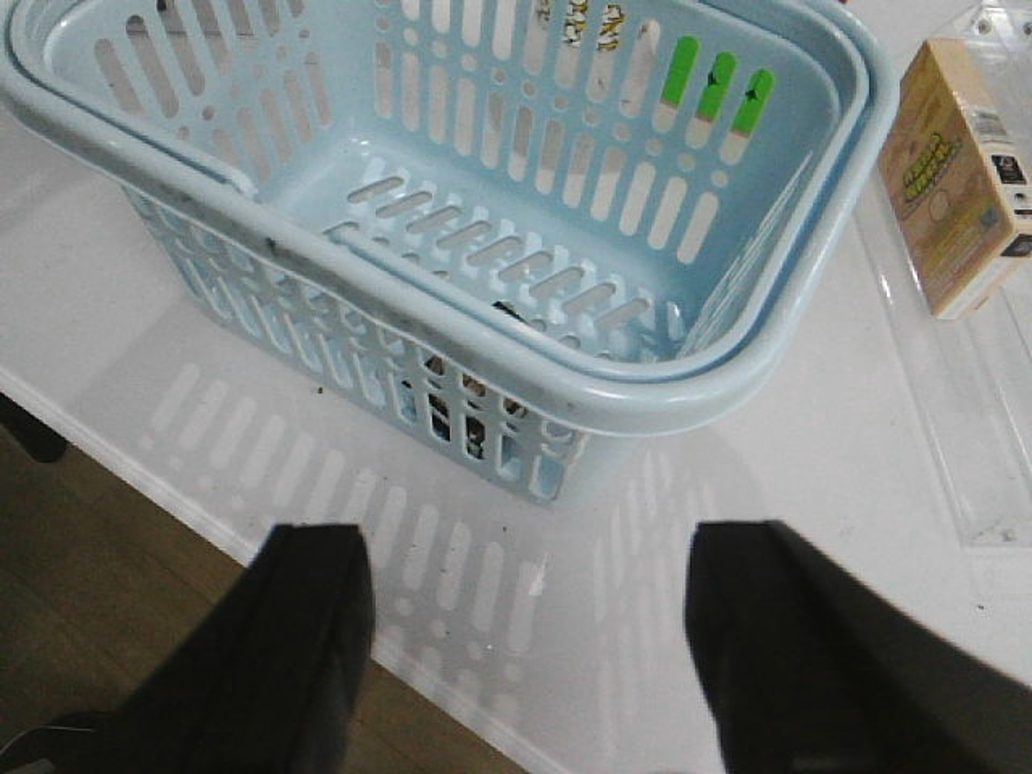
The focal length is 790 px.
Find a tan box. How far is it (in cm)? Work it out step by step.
Position in the image: (961, 178)
Edge pixels: (890, 197), (1018, 153)
Size in the image = √((1018 - 890)² + (197 - 153)²) = 135 px
Actual size ≈ 8.5 cm
Distance = focal length × actual size / size in the image = 790 × 8.5 / 135 = 49.7 cm
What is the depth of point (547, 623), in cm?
38.0
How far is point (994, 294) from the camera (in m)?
0.501
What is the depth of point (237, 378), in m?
0.432
